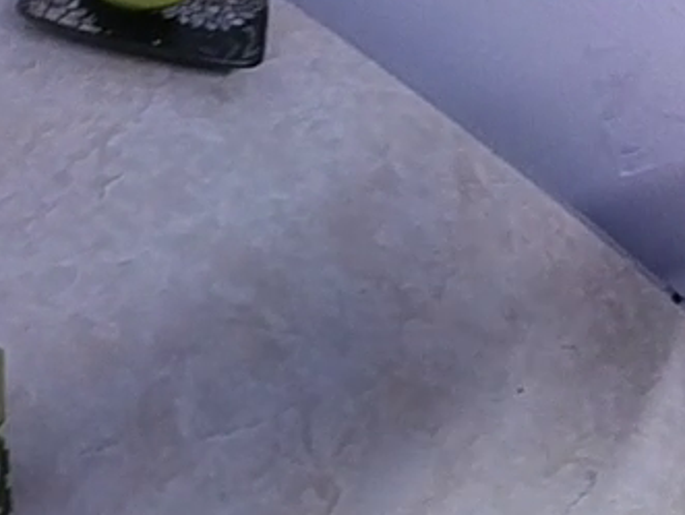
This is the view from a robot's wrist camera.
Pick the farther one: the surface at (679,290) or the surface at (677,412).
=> surface at (679,290)
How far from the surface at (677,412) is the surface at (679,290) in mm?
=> 220
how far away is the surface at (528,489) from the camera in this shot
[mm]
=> 394
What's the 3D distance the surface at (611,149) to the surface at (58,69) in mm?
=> 488
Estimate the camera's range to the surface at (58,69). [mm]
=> 487
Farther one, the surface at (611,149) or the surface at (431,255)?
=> surface at (611,149)
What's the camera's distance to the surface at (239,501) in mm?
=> 326
